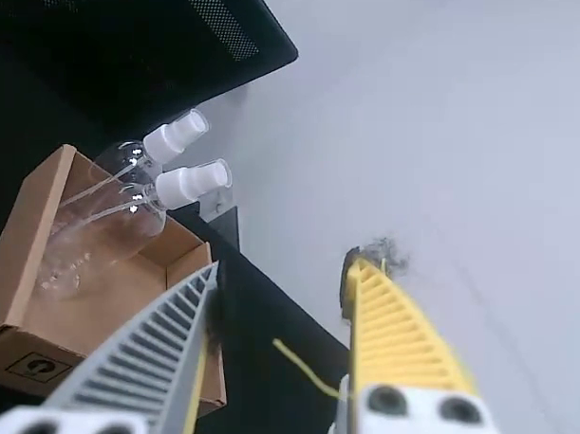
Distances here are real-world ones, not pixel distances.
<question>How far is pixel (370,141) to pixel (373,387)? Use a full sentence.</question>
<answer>The segment joining pixel (370,141) and pixel (373,387) has a length of 1212 mm.</answer>
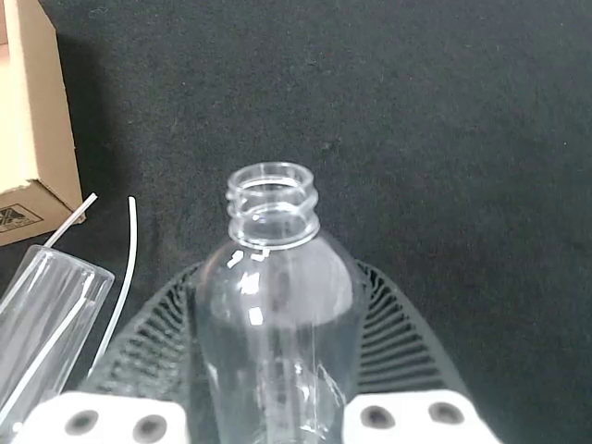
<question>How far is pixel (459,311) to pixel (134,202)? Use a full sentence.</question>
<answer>The segment joining pixel (459,311) and pixel (134,202) has a length of 189 mm.</answer>
